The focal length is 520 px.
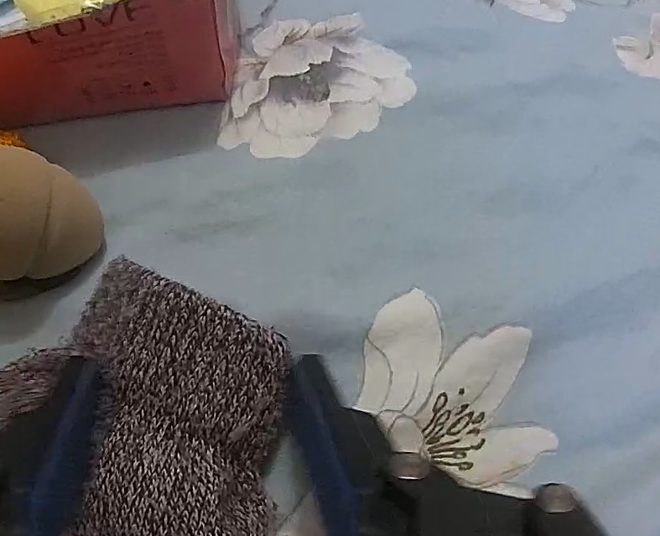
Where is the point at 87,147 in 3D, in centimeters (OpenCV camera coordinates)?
(-8.8, -4.5, 17.1)

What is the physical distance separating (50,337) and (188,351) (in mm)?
53

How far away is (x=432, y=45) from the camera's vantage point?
19.5 centimetres

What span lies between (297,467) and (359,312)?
1.78 inches

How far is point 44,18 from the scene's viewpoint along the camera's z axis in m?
0.17

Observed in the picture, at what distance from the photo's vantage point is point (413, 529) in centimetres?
7.2

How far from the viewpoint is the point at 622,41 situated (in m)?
0.22

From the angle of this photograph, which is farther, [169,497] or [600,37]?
[600,37]

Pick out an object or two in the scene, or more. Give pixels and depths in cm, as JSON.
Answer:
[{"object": "grey-purple knitted sock", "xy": [176, 420], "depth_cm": 10.6}, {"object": "tan sponge", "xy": [21, 215], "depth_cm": 11.9}]

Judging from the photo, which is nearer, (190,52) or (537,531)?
(537,531)

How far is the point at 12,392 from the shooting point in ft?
0.34

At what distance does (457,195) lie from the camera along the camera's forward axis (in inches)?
6.37

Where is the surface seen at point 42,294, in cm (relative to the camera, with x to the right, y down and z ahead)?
(-8.7, 0.9, 14.0)

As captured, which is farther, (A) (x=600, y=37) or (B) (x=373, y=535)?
(A) (x=600, y=37)

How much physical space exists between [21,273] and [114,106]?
0.08m

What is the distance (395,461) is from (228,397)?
1.74 inches

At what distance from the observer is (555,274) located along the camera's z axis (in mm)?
150

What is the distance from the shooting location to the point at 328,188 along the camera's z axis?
6.38 inches
